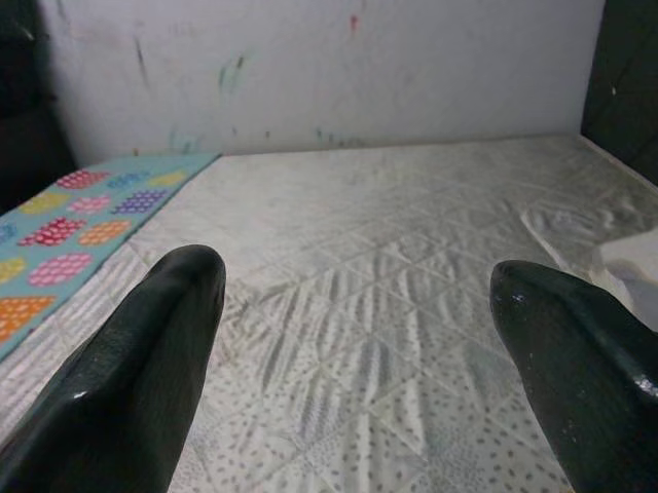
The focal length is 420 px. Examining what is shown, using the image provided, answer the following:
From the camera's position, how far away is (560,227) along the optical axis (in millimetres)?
829

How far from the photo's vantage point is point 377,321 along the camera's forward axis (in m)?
0.641

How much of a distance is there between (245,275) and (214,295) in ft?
2.343

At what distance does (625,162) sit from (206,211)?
1059 millimetres

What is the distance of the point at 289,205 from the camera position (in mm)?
1050

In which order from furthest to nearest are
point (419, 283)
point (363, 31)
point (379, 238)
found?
point (363, 31), point (379, 238), point (419, 283)

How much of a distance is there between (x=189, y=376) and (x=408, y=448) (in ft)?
1.442

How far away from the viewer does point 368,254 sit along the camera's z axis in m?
0.812

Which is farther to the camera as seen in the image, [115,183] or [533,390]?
[115,183]

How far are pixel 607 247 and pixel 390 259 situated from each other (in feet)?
1.152

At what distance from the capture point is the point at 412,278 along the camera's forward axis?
28.65 inches

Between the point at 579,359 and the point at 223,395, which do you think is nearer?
the point at 579,359

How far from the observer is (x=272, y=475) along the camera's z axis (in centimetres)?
44.7

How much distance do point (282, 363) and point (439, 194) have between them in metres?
0.610

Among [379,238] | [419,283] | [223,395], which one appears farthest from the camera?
[379,238]

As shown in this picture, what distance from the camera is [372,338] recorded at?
0.611 m

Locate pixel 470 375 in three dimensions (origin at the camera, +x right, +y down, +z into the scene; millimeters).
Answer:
(177, 167, 535)

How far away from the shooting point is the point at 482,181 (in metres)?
1.055

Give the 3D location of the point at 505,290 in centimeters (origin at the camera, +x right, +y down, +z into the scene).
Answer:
(3.9, 1.0, 9.5)

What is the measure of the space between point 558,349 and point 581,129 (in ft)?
4.658

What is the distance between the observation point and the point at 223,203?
110.9cm

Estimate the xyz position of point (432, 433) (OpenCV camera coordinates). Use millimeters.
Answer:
(112, 213, 469)

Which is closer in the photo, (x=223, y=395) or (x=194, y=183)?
(x=223, y=395)
